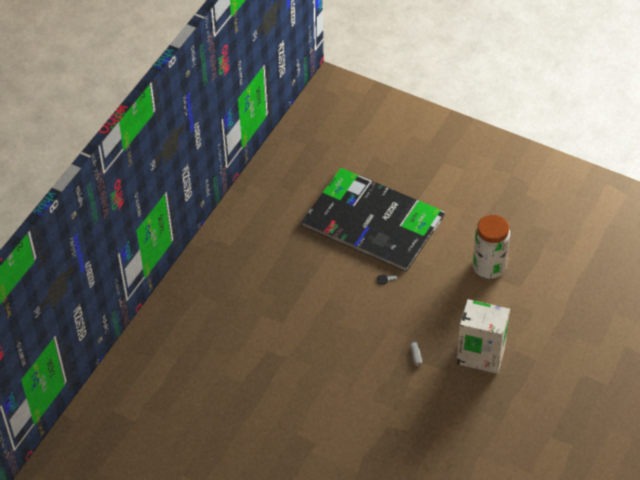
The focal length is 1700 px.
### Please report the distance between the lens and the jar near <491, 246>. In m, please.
~3.23 meters.

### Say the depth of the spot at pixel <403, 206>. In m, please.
~3.42 meters.

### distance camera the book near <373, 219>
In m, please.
~3.40 meters.

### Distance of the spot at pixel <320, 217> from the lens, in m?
~3.41 meters.

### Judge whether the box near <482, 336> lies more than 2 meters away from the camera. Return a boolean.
True

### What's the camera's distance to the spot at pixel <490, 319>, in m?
~3.10 meters.

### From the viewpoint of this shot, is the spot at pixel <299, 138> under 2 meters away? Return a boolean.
False

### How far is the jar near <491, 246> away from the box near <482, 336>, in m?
~0.21 meters.

